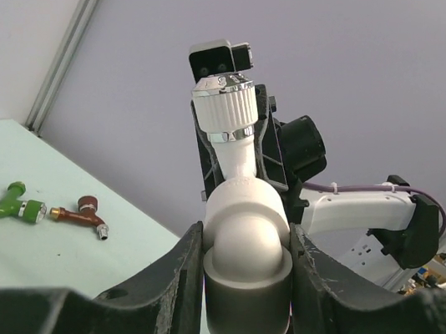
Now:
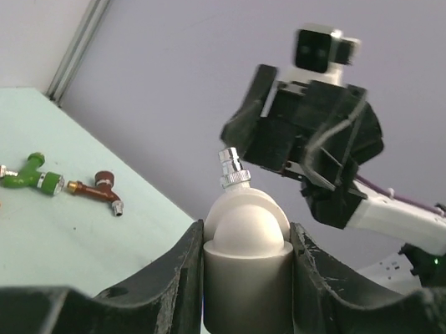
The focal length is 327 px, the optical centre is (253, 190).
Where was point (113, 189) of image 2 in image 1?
[97, 214]
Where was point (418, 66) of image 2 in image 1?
[386, 73]
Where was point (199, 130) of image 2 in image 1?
[180, 150]
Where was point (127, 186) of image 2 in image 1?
[112, 210]
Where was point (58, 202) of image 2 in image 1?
[41, 229]
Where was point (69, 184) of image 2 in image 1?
[52, 210]
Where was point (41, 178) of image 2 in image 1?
[22, 206]
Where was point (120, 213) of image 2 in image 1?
[105, 236]
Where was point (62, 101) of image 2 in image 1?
[41, 131]
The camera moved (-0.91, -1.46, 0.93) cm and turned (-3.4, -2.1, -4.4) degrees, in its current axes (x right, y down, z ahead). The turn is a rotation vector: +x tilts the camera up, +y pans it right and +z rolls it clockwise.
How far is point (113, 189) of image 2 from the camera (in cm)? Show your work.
In image 1: (97, 214)
Lens distortion: small
Without the rotation = (97, 214) rotated by (3.4, 2.1, 4.4) degrees = (111, 183)
Disparity in y = 183 - 189 = -6 px, too small to triangulate
Depth by eye: about 71.5 cm
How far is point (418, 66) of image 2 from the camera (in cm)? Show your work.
In image 1: (386, 73)
Lens distortion: small
Without the rotation = (386, 73) rotated by (3.4, 2.1, 4.4) degrees = (413, 60)
Disparity in y = 60 - 66 = -6 px, too small to triangulate
Depth by eye: about 70.2 cm
